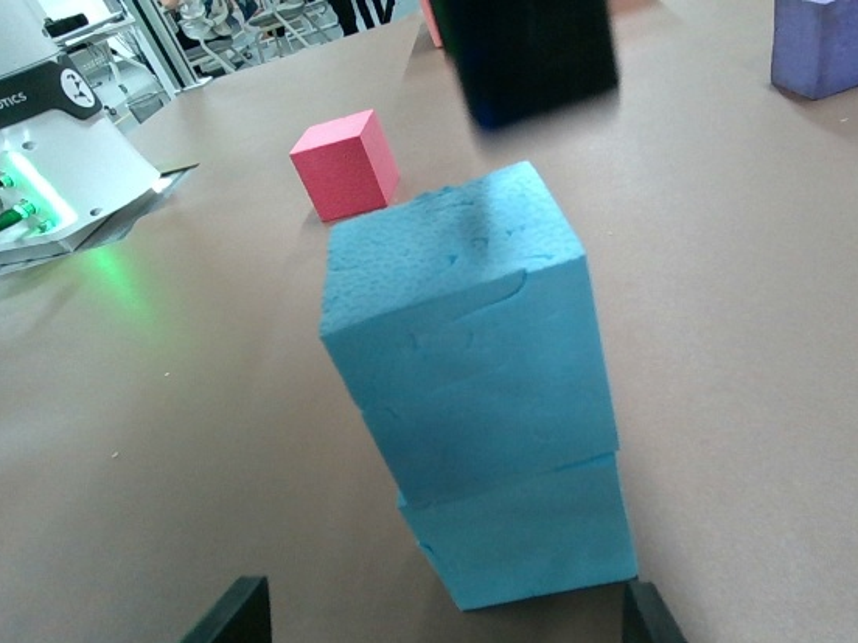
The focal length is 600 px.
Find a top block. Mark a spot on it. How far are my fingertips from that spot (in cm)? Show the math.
Where the fingertips would meet: pixel (452, 594), depth ~ 16.4 cm
Top block: pixel (465, 342), depth ~ 13.4 cm
Ahead = object depth - fingertip depth = 13.4 - 16.4 = -3.0 cm
Right of the fingertips ~ 0.5 cm
Down from the fingertips ~ -6.7 cm
Total distance = sqrt(ahead**2 + right**2 + down**2) = sqrt((-3.0)**2 + 0.5**2 + (-6.7)**2) = 7.4 cm
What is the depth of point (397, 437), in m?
0.150
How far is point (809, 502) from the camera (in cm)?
20.4
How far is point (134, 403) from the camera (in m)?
0.366
